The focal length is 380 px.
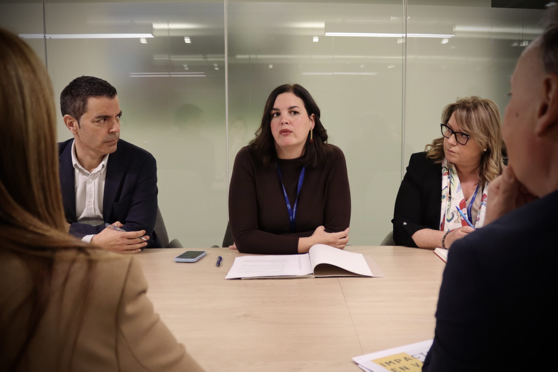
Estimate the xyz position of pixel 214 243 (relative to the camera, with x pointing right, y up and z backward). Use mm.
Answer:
(-724, -639, -4262)

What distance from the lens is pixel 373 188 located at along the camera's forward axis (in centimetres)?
427

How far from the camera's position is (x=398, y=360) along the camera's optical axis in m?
0.99

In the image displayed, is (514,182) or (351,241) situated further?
(351,241)

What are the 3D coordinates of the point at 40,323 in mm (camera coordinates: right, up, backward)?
(-336, -194, -538)

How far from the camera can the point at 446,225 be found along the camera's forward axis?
7.68 feet

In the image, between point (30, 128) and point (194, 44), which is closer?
point (30, 128)

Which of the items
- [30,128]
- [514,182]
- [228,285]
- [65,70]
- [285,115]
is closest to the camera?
[30,128]

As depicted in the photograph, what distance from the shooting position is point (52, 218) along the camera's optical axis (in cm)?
63

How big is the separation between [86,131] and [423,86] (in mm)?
3388

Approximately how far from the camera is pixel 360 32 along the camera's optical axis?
4.12 meters

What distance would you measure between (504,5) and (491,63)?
0.62 m

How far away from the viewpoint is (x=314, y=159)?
2.41 metres

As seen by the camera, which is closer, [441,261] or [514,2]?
[441,261]

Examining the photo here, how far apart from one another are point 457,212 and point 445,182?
7.9 inches

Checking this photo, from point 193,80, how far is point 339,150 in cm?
222

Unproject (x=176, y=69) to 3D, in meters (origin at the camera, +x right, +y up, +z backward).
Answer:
(-1.09, 1.24, -4.07)

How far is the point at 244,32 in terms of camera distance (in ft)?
13.3

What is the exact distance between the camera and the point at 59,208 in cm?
65

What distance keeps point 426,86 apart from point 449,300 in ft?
13.1

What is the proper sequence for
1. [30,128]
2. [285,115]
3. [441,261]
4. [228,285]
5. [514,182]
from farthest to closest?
[285,115] > [441,261] > [228,285] > [514,182] > [30,128]

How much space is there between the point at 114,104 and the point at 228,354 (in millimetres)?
1884

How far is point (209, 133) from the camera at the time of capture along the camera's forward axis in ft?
13.6
